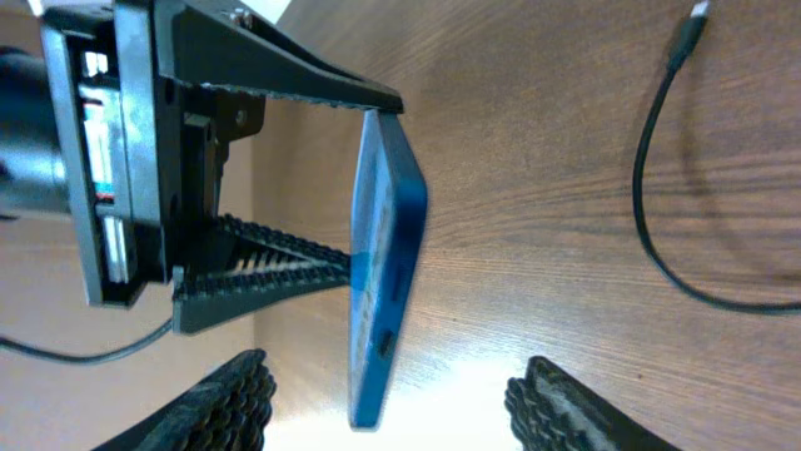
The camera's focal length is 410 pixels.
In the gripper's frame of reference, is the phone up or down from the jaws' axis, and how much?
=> Up by 1.6in
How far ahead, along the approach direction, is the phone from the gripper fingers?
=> Approximately 0.4in
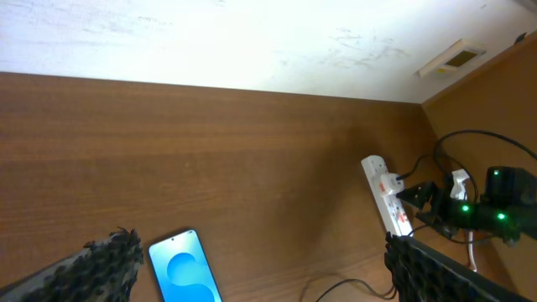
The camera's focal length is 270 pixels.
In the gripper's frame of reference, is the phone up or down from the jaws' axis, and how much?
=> Down by 10.6in
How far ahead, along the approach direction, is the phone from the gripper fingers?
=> Approximately 7.9in
